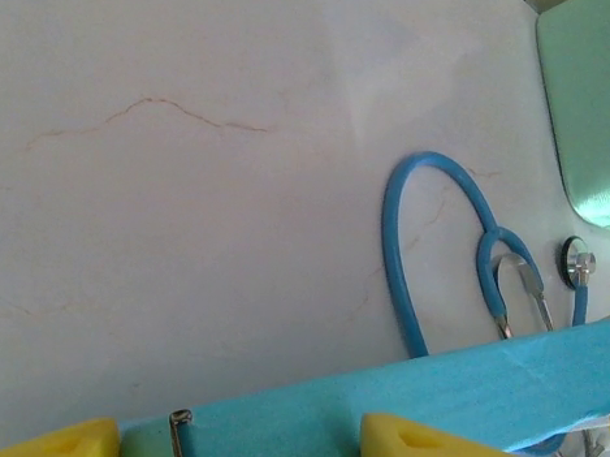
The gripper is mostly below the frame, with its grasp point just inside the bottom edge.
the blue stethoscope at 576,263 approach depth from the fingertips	302 mm
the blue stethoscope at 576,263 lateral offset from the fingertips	right 280 mm
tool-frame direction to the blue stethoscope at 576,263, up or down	down
